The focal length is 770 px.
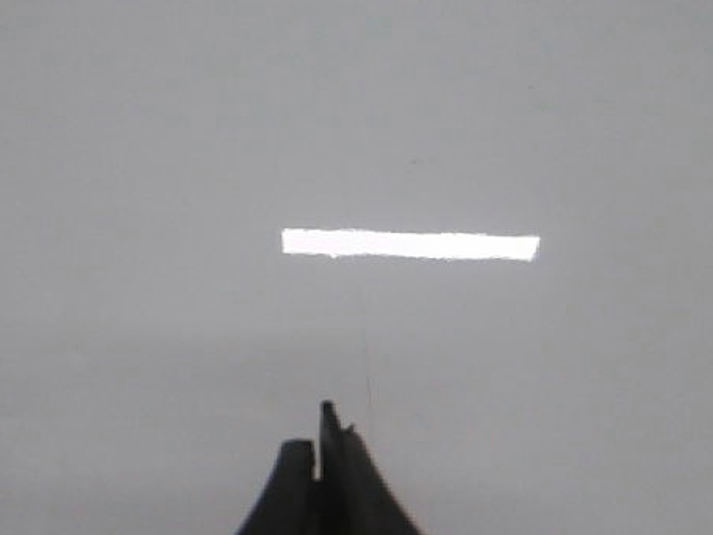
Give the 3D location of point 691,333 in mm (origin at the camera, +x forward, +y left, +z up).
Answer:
(319, -134, -27)

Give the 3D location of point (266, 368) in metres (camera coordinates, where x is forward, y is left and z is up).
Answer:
(0.316, 0.037, -0.042)

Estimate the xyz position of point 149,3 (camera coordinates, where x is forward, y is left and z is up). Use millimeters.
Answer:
(322, 87, 110)

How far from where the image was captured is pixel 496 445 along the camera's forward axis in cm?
31.6

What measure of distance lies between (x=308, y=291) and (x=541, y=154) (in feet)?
0.363

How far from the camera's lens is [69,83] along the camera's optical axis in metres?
0.320

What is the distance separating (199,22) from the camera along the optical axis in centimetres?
32.2

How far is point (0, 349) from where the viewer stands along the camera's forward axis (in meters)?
0.317

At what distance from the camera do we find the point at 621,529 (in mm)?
315

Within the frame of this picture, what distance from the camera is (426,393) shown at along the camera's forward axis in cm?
31.6

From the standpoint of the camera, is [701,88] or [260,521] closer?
[260,521]

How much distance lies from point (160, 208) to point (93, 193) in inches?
1.15

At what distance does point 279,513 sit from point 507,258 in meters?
0.244

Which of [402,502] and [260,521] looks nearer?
[260,521]

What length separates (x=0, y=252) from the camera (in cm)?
31.8

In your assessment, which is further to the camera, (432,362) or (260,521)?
(432,362)

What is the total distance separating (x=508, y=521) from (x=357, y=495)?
0.795 feet

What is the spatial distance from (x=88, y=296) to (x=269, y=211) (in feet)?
0.276

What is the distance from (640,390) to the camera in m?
0.318

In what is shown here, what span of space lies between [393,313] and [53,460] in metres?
0.155

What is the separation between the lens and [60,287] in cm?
31.8
